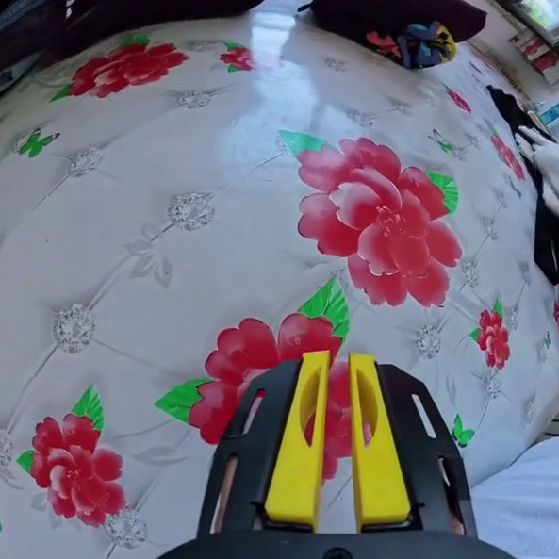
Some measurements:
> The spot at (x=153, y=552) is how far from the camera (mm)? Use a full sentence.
Seen from the camera, the spot at (x=153, y=552) lies at a depth of 118 mm.
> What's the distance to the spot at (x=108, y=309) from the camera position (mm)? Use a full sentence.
The photo places the spot at (x=108, y=309) at a depth of 179 mm.
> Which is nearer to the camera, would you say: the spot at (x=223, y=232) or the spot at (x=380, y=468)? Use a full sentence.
In the depth comparison of the spot at (x=223, y=232) and the spot at (x=380, y=468), the closer one is the spot at (x=380, y=468).
